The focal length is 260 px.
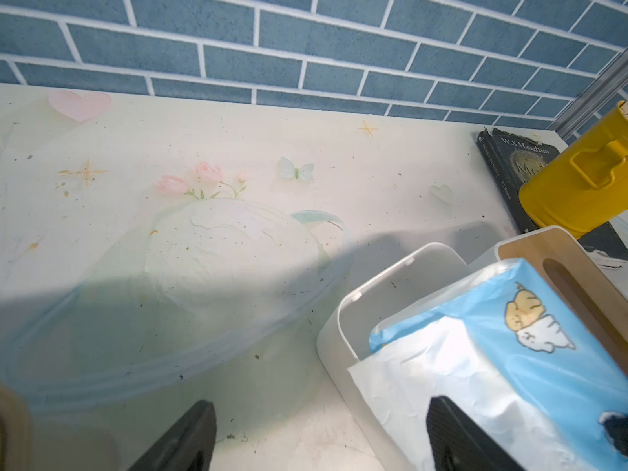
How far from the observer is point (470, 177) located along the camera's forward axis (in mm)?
384

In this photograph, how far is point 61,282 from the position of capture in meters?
0.194

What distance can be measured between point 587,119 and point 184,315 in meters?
0.778

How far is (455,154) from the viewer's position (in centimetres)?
40.7

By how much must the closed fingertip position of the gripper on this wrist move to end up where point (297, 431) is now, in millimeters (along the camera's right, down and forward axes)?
(-14, 68, 80)

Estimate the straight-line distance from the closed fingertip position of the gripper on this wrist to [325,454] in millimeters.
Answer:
111

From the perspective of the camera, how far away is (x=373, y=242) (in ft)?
0.907

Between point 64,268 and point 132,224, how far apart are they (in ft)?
0.174

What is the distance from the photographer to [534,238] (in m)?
0.248

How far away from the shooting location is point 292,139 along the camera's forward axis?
0.338m

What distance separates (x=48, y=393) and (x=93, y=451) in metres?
0.044

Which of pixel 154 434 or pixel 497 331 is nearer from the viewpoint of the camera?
pixel 497 331

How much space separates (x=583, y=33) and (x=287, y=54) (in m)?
0.469

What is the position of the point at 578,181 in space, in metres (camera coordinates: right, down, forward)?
(0.292, -0.055, 0.286)

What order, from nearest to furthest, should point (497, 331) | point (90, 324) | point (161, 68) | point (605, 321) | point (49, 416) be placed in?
point (497, 331), point (49, 416), point (90, 324), point (605, 321), point (161, 68)

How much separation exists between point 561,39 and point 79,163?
660 mm

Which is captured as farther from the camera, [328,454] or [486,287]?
[328,454]

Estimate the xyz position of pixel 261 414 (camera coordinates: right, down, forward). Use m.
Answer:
(-0.035, 0.114, 0.173)

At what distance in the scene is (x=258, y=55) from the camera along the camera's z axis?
34.1cm

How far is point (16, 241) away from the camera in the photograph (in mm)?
203

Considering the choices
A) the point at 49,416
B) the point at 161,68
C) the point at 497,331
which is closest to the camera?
the point at 497,331

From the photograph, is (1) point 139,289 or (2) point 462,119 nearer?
(1) point 139,289

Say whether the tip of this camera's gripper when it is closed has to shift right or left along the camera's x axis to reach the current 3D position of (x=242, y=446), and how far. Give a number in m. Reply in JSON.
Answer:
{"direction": "left", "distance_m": 0.048}

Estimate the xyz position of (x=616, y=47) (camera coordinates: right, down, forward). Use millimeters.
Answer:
(515, -298, 453)

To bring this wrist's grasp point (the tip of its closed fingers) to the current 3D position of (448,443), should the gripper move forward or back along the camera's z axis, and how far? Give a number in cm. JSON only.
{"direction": "back", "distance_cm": 1.9}

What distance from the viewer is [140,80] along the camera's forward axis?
1.090 feet

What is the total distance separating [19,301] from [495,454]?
272 millimetres
